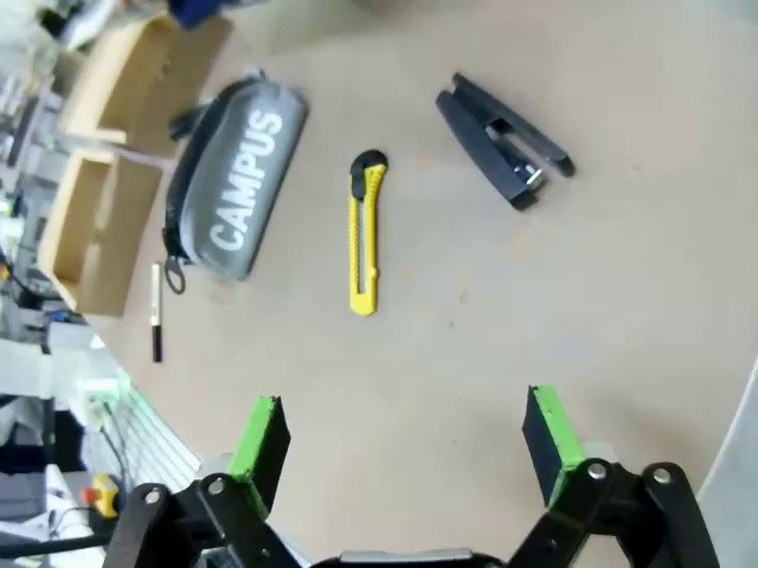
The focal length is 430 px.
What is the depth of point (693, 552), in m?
0.06
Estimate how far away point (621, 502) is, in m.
0.09
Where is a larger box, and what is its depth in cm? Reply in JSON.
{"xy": [102, 231], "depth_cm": 52.6}
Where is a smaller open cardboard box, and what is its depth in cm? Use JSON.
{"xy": [143, 58], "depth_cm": 61.3}
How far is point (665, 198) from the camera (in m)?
0.25
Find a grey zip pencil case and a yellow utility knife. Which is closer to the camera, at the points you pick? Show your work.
Grey zip pencil case: at (230, 178), depth ≈ 42.3 cm
Yellow utility knife: at (368, 231), depth ≈ 36.2 cm
Comparison: 36.2 < 42.3
Closer: yellow utility knife
